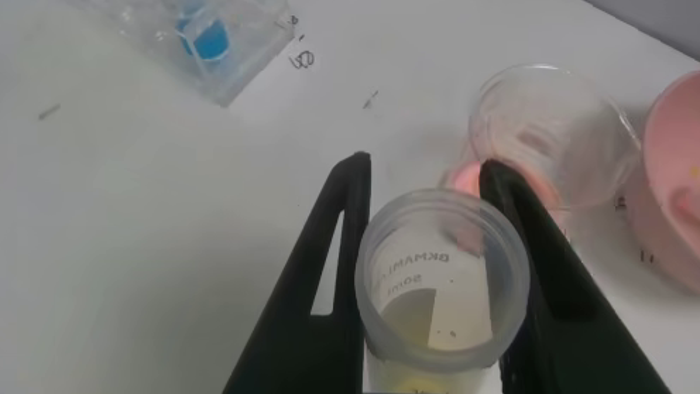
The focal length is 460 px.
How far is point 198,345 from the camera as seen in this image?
0.281m

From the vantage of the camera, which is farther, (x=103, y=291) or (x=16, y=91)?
(x=16, y=91)

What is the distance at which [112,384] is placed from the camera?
27.4 cm

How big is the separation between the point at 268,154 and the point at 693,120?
29.1 centimetres

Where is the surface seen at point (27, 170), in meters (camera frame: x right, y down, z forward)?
(-0.219, -0.018, 0.328)

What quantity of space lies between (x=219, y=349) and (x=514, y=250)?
24.0cm

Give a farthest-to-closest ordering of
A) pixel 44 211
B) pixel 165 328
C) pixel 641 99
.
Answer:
pixel 641 99, pixel 44 211, pixel 165 328

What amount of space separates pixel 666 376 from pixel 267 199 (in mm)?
275

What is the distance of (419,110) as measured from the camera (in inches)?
13.30

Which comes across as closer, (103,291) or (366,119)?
(103,291)

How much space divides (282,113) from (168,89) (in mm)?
88

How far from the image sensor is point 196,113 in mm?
342

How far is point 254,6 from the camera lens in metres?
0.351

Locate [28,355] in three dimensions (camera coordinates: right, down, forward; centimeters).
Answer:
(-18.7, 9.2, 28.2)

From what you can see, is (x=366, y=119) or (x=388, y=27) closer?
(x=366, y=119)

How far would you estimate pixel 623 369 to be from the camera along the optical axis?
0.064 meters

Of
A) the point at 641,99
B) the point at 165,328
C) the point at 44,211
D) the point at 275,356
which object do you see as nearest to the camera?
the point at 275,356

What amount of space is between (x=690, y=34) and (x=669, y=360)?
0.252 meters

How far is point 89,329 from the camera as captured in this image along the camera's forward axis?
0.286 metres

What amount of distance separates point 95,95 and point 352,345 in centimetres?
34.8

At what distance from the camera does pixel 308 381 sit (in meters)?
0.067

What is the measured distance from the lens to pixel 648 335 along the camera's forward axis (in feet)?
0.895

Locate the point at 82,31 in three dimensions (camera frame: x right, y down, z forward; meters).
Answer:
(-0.208, -0.129, 0.372)
